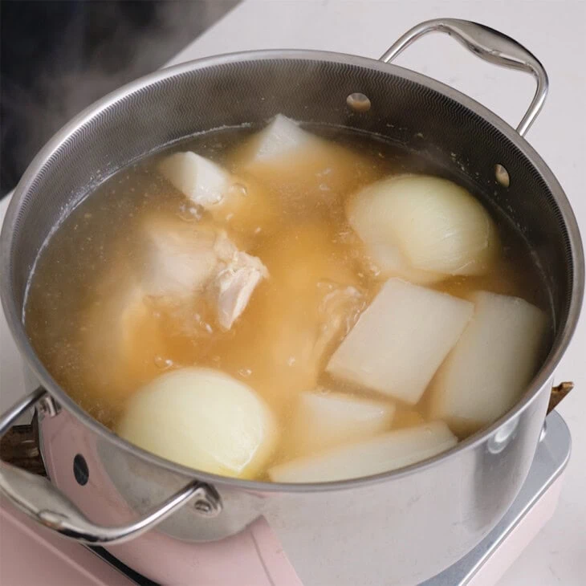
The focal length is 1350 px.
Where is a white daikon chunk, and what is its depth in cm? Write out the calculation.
Position in the image: (368, 455)
Edges: (270, 478), (453, 436)
Size in pixels = √((453 − 270)² + (478 − 436)²) = 188 px
Actual size ≈ 7.7 cm
Distance = focal length × actual size ÷ size in pixels = 1350 × 7.7 ÷ 188 = 55.3 cm
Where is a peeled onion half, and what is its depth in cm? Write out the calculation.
Position in the image: (202, 422)
Edges: (128, 406), (274, 440)
Size in pixels = √((274 − 128)² + (440 − 406)²) = 150 px
Actual size ≈ 6.2 cm
Distance = focal length × actual size ÷ size in pixels = 1350 × 6.2 ÷ 150 = 55.8 cm
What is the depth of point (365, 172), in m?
0.69
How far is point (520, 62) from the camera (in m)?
0.65
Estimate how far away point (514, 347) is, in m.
0.60
